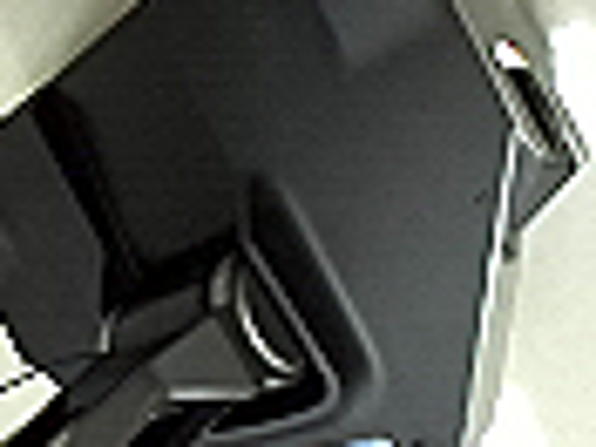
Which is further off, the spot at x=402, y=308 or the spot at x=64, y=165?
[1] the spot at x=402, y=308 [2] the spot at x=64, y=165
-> 2
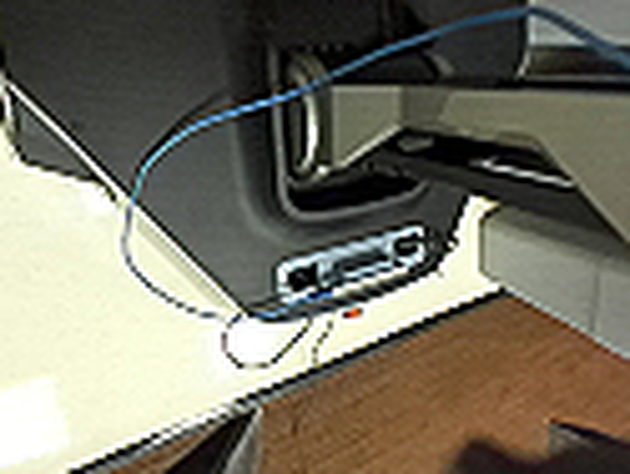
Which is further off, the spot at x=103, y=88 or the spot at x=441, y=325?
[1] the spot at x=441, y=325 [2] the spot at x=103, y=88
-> 1
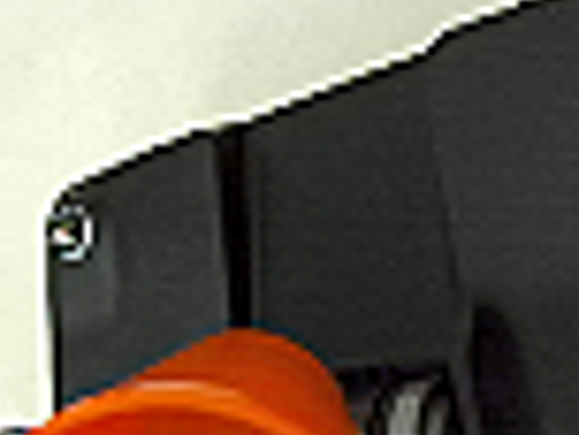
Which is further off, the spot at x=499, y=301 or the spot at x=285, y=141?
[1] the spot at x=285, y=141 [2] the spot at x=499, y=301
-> 1
